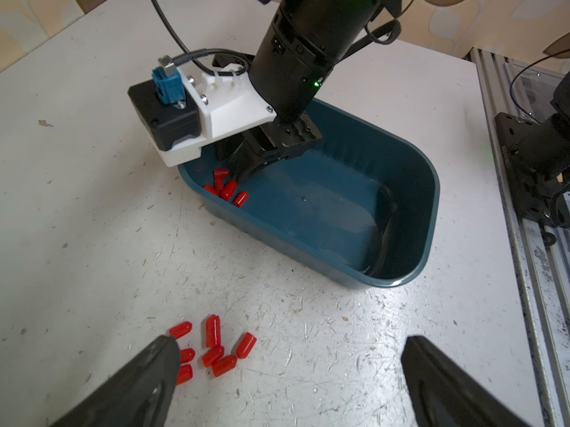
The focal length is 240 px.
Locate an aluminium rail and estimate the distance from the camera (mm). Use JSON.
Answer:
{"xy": [561, 258], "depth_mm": 286}

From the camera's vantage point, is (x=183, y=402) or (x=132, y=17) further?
(x=132, y=17)

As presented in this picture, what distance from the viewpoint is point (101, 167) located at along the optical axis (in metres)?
0.280

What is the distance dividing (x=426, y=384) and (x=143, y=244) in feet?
0.829

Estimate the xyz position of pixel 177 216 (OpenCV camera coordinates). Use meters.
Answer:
(-0.116, 0.003, 0.262)

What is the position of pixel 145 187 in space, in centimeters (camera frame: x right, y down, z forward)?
(-15.7, -2.8, 27.4)

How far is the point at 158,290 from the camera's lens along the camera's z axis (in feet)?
0.744

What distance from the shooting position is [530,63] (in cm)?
51.0

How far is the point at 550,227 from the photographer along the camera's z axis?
305 millimetres

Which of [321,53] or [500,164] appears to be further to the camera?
[500,164]

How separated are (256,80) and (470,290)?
29.8cm

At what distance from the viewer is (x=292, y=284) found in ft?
0.793

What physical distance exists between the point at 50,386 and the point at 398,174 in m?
0.366

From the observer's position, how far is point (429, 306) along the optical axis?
245mm

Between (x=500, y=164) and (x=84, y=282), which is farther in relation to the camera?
(x=500, y=164)

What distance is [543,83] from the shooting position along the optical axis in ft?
1.542

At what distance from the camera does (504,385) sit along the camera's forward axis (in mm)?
219

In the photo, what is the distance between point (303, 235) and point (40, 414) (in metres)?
0.246
